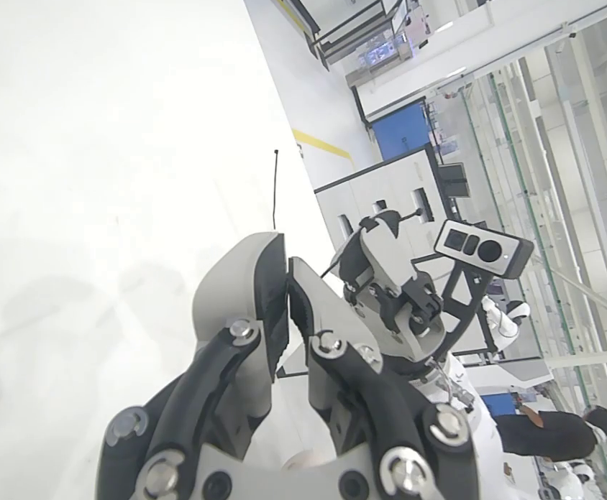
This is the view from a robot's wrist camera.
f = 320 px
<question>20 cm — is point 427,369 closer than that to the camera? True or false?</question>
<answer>false</answer>
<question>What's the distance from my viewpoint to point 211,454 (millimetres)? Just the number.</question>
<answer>64</answer>
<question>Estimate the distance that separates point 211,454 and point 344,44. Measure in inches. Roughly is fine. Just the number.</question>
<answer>125</answer>
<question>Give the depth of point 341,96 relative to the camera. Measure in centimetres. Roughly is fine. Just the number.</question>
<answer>299</answer>
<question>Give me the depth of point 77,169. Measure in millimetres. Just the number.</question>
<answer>199</answer>
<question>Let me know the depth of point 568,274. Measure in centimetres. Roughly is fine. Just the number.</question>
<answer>380</answer>
